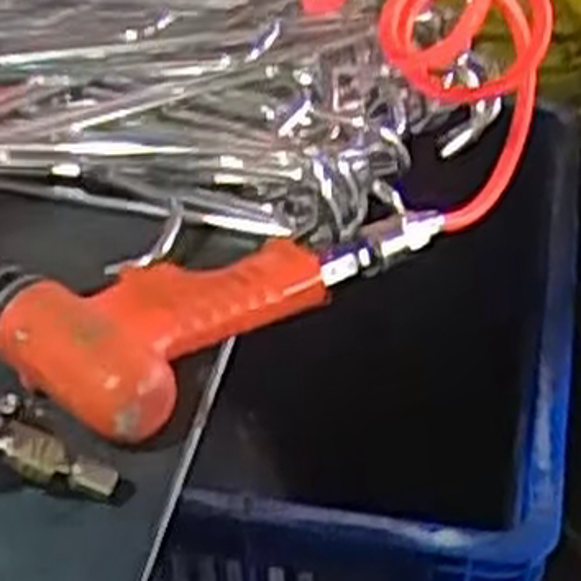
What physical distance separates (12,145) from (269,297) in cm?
16.7

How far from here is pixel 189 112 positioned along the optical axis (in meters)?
0.665

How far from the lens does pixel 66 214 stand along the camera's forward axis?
2.312ft

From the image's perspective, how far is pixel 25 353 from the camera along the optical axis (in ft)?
1.780

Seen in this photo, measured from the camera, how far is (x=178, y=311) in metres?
0.568

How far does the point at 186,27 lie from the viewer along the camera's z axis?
0.701 m

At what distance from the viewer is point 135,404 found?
0.525 m

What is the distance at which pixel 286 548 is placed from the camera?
2.392 feet

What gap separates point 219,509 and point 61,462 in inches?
7.77

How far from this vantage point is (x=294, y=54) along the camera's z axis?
2.193 ft

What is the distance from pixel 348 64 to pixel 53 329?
22.6 cm

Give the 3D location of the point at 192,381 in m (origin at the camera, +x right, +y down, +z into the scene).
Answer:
(-0.044, 0.041, 0.589)

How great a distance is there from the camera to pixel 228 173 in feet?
2.114

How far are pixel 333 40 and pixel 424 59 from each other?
0.242 ft

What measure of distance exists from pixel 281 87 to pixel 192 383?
6.52 inches

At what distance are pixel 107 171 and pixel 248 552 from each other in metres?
0.224

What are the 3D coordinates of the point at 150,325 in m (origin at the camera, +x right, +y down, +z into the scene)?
(-0.060, 0.015, 0.557)

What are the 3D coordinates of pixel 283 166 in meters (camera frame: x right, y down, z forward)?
(-0.004, -0.060, 0.640)
